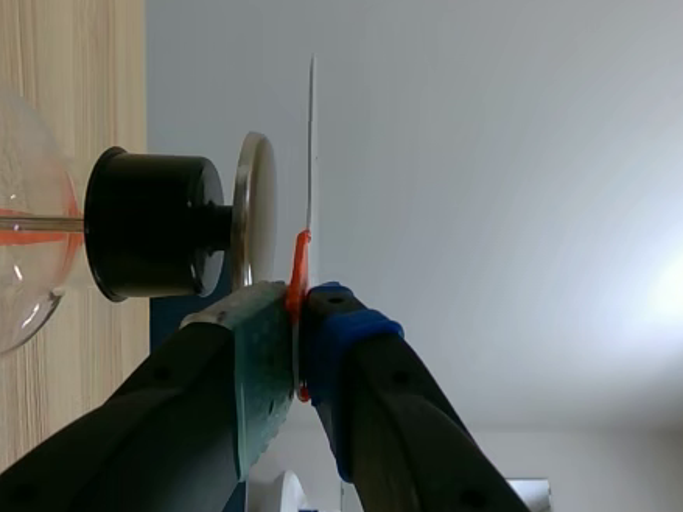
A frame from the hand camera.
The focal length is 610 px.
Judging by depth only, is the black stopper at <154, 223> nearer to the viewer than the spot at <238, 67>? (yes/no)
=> Yes.
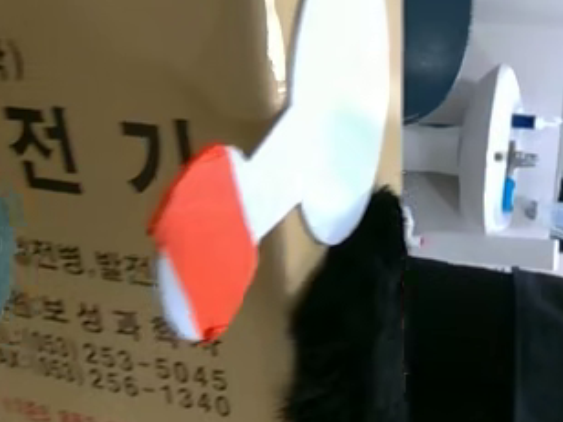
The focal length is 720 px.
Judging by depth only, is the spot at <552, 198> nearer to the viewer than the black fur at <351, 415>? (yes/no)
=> No.
